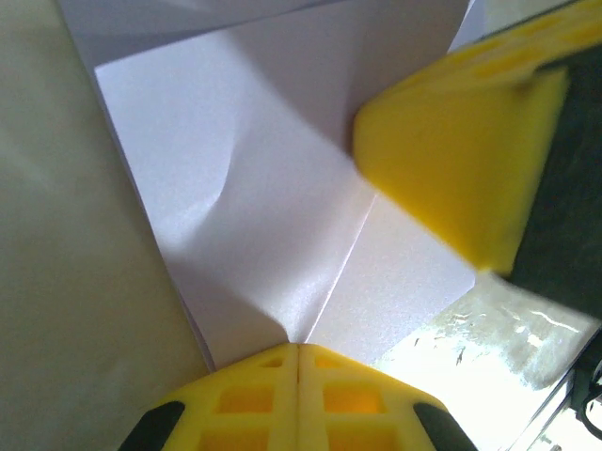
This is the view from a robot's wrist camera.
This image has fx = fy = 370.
Pick the farther one: the point at (533, 390) or the paper located at (274, 216).
the point at (533, 390)
Which one is more distant from the lens: the point at (449, 186) or the point at (327, 356)?
the point at (327, 356)
How far off is the point at (157, 193) from whoever took this picture?
64 millimeters
depth of the point at (61, 358)
63 millimeters
